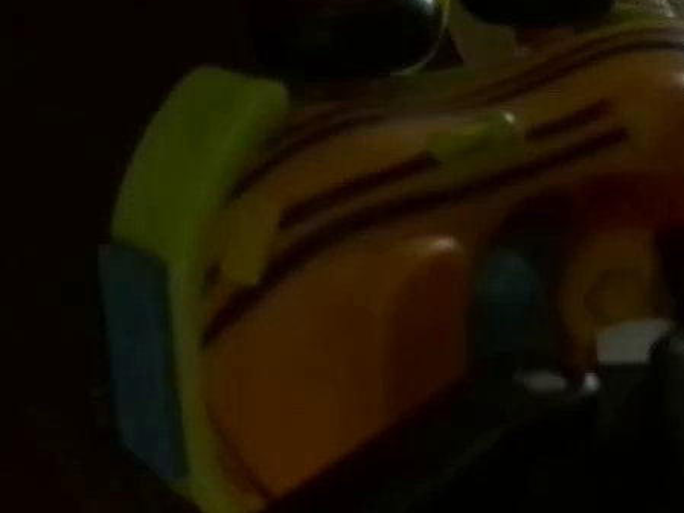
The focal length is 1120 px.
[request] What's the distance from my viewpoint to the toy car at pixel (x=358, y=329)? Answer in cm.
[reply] Looks like 14.6 cm.
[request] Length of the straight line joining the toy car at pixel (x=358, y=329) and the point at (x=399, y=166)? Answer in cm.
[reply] They're about 2.2 cm apart.
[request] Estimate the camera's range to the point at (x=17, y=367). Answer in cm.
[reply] Close to 30.0 cm.
